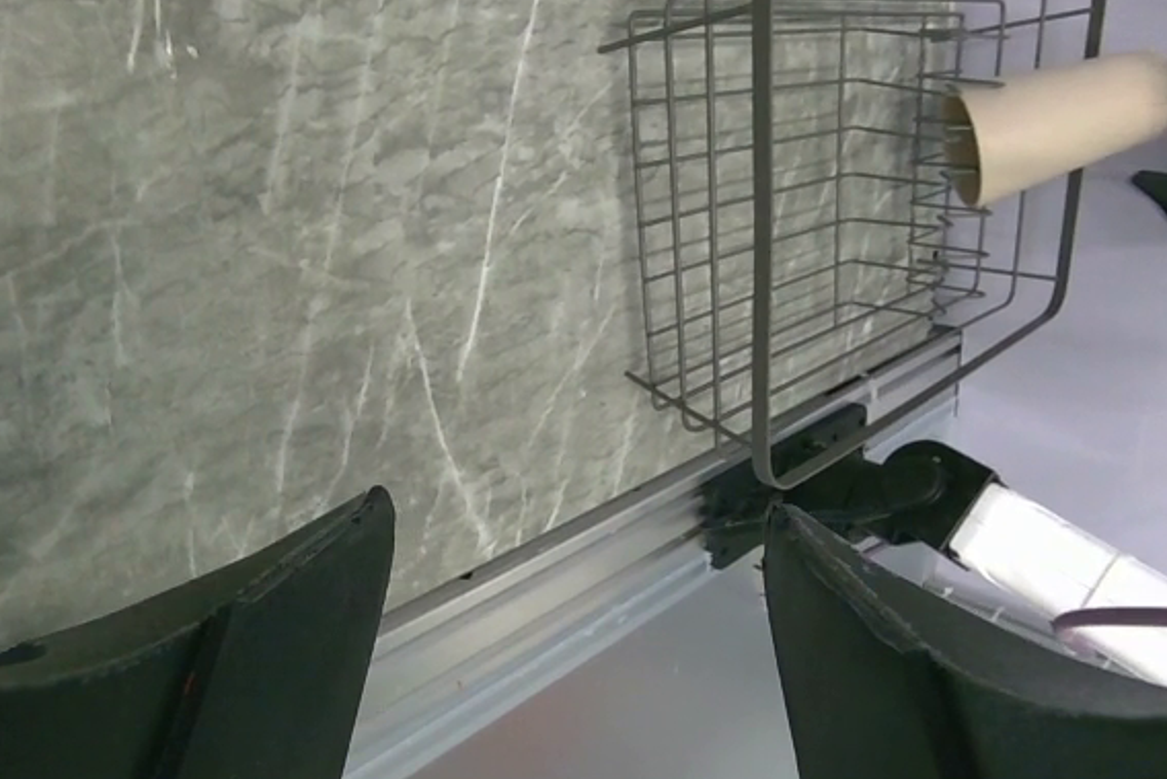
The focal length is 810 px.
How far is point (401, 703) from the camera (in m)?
0.42
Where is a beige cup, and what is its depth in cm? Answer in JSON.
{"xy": [1020, 132], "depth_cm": 53.1}
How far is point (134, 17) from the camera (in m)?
0.27
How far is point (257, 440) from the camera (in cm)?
33.2
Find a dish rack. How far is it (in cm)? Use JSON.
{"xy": [810, 241], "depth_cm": 57.7}
